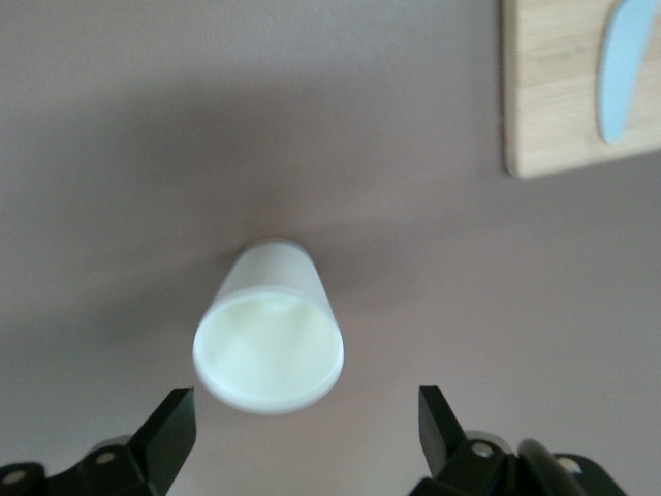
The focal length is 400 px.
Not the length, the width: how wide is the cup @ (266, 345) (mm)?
77mm.

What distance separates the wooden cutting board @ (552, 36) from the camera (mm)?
222mm.

